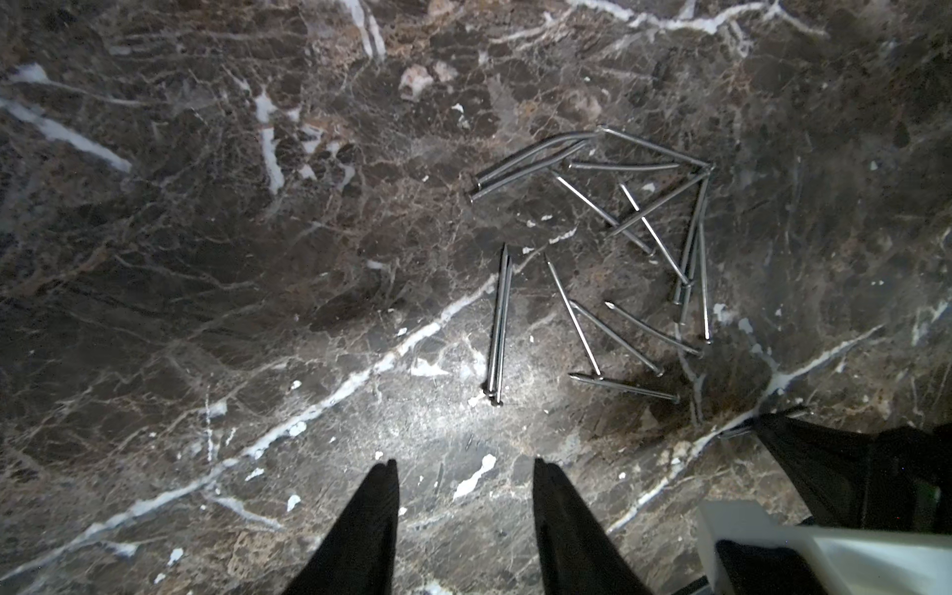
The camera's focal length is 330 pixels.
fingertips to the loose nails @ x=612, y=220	15 centimetres.
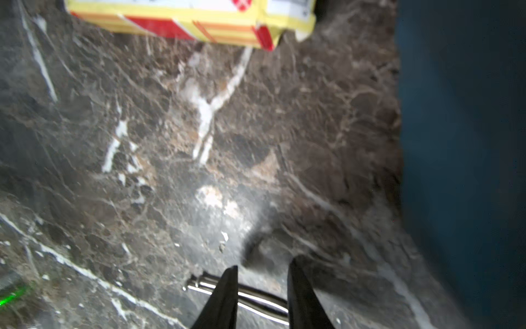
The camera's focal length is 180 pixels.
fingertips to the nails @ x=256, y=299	2 centimetres.
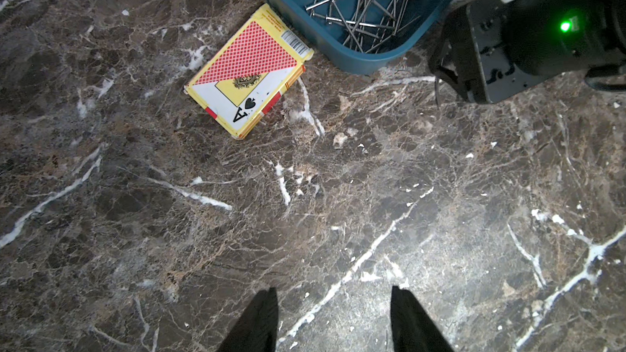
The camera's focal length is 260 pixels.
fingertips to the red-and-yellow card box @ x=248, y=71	21 centimetres.
